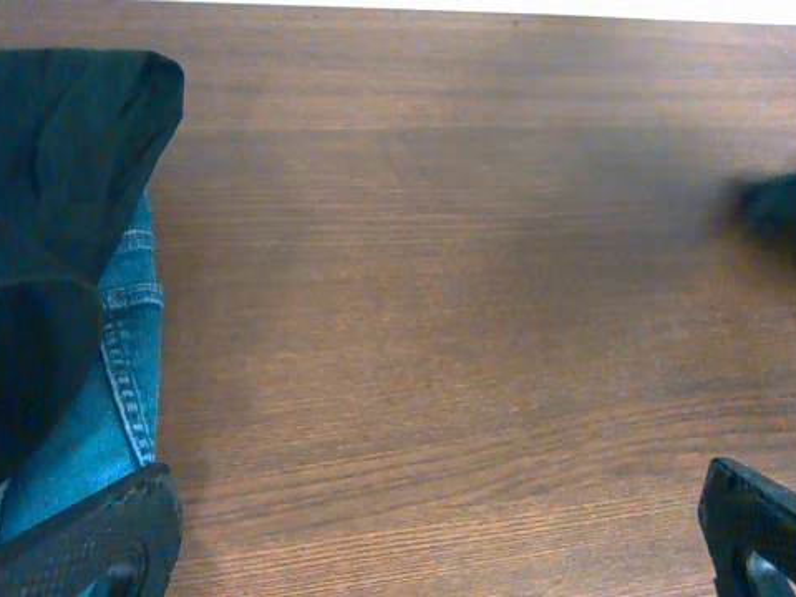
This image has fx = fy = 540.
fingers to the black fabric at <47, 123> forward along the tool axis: 8.2 inches
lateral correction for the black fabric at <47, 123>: Left
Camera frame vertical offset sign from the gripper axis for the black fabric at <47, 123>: Up
